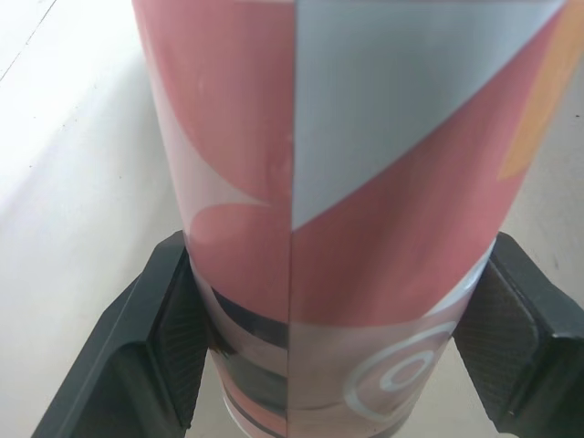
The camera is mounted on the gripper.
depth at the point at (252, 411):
0.07 m
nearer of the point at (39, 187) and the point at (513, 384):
the point at (513, 384)
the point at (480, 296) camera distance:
0.07 m
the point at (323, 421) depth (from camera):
0.07 m
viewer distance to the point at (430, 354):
0.07 m
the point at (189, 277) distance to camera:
0.07 m
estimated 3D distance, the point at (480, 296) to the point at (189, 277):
0.06 m
